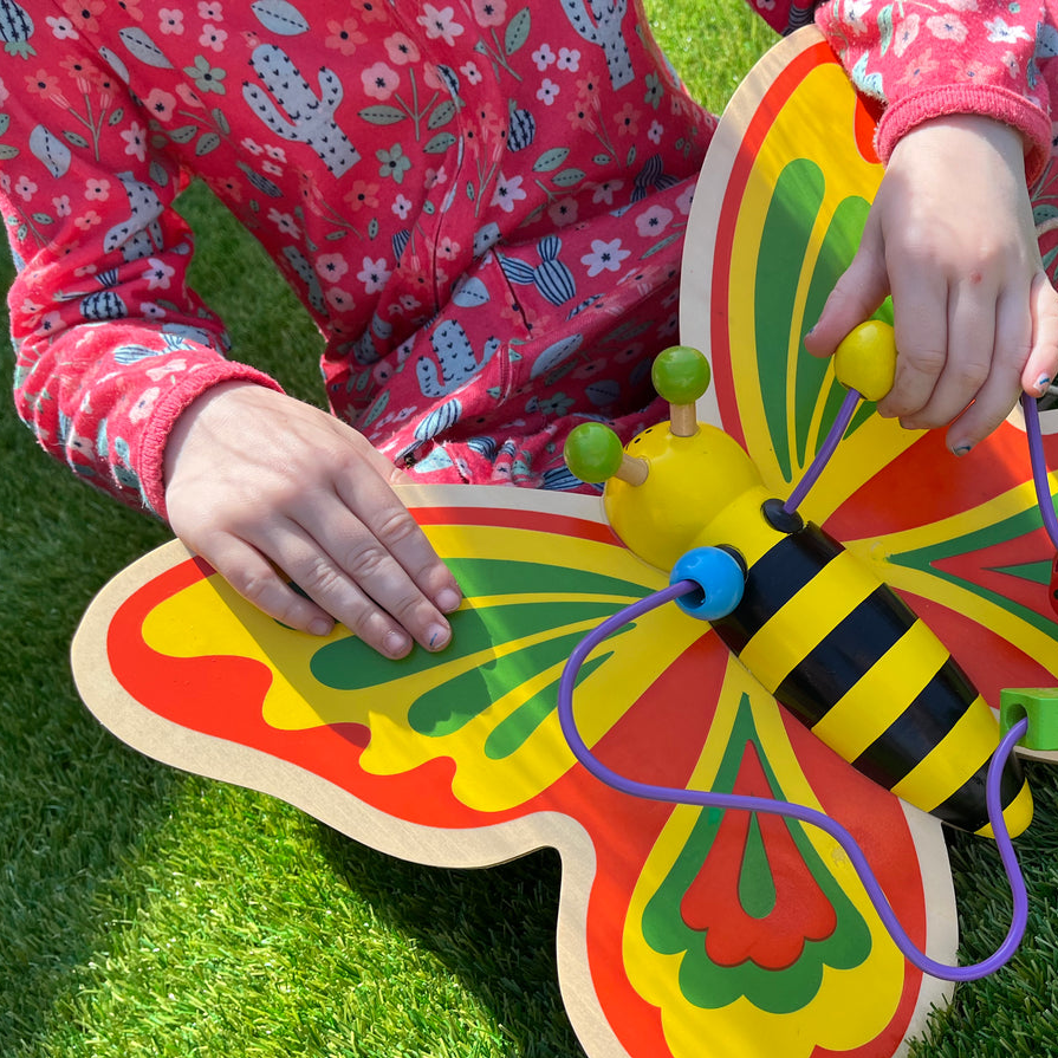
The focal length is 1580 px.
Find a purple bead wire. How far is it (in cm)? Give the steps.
Location: (798, 809)
Opposite edges: (562, 670), (1023, 932)
Span in the image = √((1023 − 562)² + (932 − 670)²) = 530 px
True span ≈ 17.2 cm
Distance from the camera = focal length × true span / span in the image = 1580 × 17.2 / 530 = 51.3 cm
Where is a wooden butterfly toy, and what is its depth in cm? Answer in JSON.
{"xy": [739, 664], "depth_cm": 55.1}
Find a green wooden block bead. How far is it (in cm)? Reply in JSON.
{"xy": [1057, 718], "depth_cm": 52.4}
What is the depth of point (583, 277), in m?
0.671
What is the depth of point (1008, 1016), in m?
0.513
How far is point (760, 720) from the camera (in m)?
0.546
